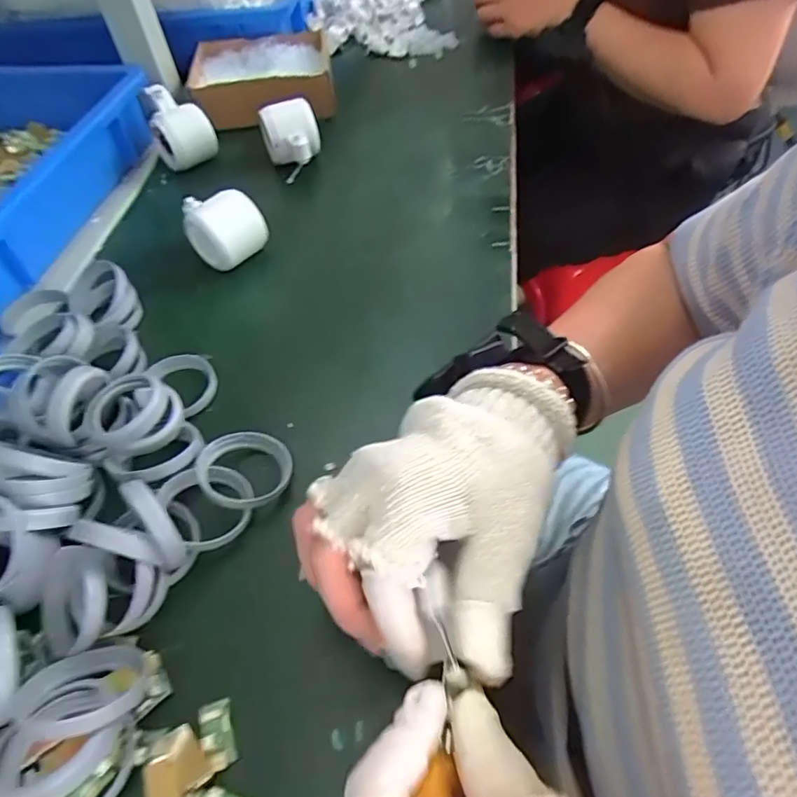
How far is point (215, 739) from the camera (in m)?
0.28
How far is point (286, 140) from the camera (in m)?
0.57
